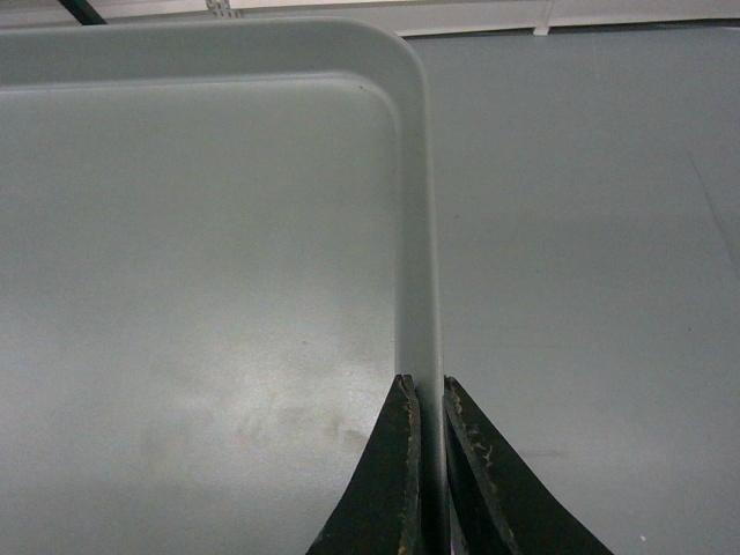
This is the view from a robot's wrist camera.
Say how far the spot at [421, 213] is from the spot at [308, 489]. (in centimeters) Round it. roughly 8 centimeters
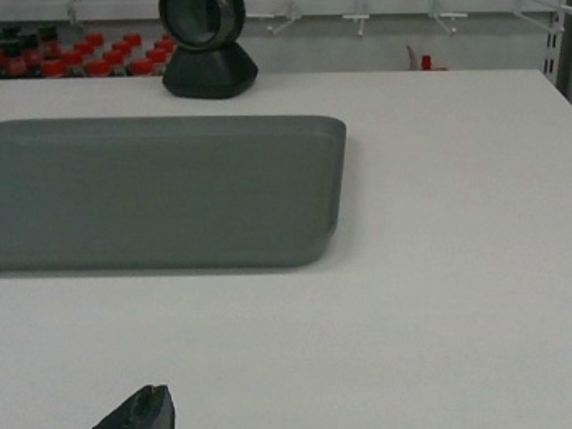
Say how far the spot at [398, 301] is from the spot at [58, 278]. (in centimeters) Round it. roughly 22 centimeters
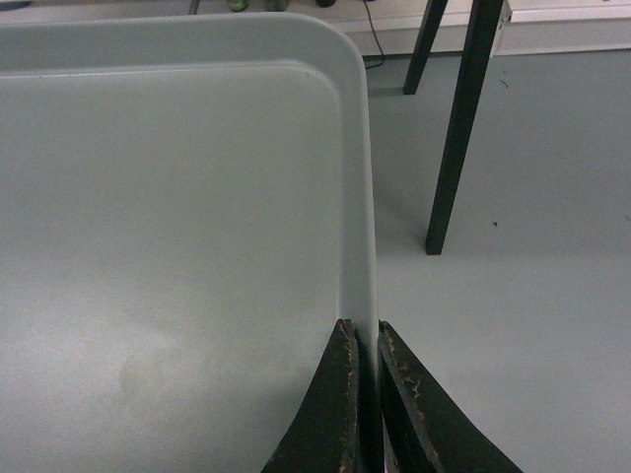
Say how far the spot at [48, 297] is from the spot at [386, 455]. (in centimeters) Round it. roughly 10 centimeters
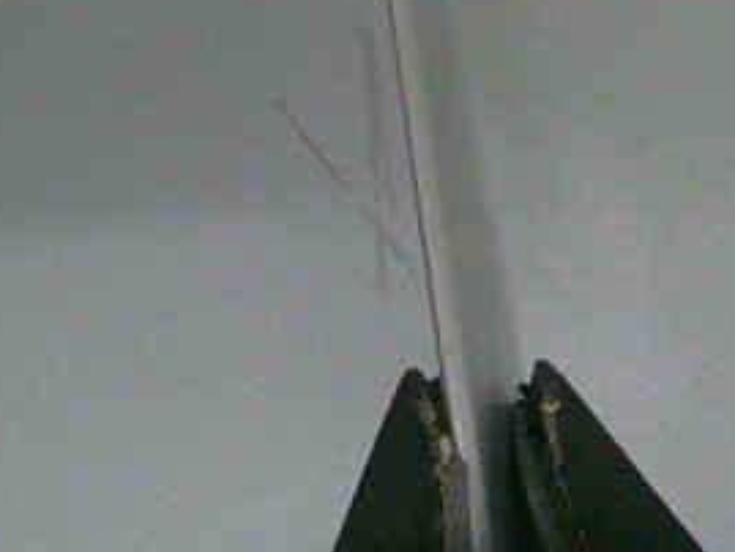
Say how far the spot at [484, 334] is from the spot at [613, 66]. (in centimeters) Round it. roughly 4 centimeters
